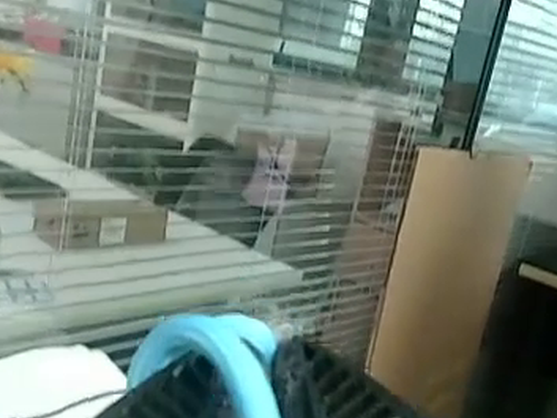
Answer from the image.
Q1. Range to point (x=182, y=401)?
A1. 11.2 cm

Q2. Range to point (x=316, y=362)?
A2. 12.0 cm

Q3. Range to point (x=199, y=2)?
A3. 85.4 cm

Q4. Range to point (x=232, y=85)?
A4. 92.8 cm

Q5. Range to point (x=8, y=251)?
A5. 78.5 cm

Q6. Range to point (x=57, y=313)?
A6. 85.3 cm

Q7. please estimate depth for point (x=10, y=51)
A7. 73.2 cm

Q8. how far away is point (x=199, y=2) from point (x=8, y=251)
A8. 35.8 cm

